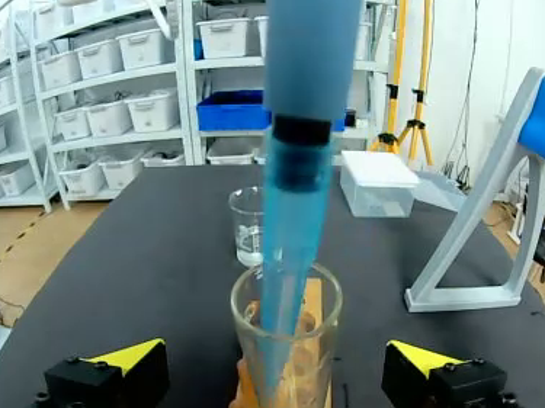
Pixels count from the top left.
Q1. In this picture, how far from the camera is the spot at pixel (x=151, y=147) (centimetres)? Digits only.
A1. 215

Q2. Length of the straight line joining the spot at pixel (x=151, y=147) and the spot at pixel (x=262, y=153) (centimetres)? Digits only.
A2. 86

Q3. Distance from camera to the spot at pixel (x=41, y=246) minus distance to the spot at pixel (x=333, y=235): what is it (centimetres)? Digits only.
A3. 125

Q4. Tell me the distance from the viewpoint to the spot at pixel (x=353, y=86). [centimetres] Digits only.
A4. 208

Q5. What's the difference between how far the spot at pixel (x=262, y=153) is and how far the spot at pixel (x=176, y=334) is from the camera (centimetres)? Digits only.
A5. 170

